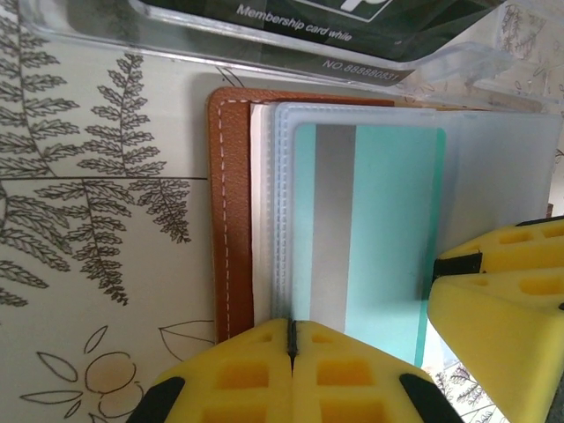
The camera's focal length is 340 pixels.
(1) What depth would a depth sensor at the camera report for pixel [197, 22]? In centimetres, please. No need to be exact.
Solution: 6
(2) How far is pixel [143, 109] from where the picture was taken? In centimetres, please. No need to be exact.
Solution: 7
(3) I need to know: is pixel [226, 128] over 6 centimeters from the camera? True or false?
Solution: true
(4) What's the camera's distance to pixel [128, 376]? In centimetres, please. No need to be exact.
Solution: 8
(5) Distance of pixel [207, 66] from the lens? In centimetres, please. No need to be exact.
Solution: 8
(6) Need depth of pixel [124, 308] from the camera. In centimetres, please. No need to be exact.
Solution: 8
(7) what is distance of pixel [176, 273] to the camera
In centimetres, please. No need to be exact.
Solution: 8
